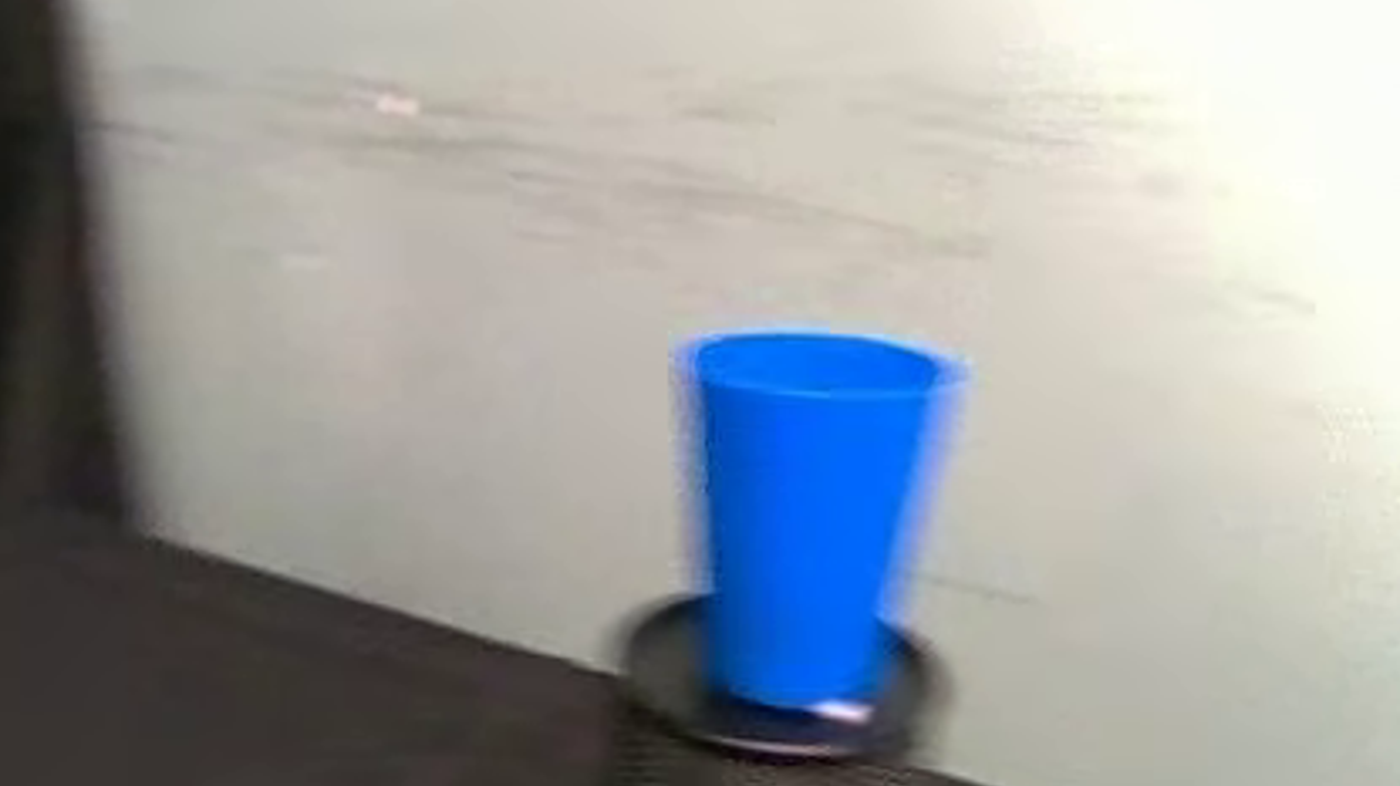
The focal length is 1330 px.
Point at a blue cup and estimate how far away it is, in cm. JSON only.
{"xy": [818, 426], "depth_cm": 28.8}
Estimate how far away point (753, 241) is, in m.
0.733
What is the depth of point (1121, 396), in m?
0.652
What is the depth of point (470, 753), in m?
0.470
